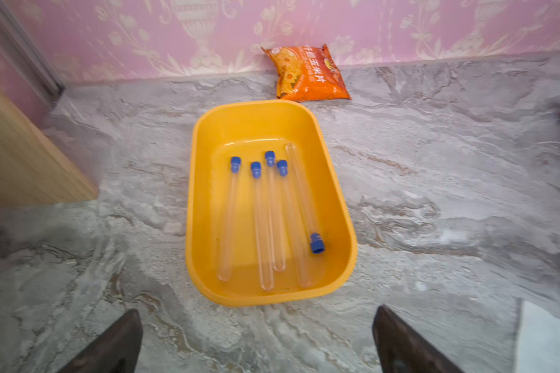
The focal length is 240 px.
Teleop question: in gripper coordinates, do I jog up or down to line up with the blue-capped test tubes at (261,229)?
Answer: down
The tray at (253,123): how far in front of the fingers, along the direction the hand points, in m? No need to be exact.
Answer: 0.30 metres
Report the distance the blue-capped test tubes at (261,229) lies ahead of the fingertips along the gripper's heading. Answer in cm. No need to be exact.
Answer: 18 centimetres
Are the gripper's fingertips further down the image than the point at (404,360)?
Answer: no
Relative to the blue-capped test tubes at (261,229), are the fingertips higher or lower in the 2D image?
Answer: lower
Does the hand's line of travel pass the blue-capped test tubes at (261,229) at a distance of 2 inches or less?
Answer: no
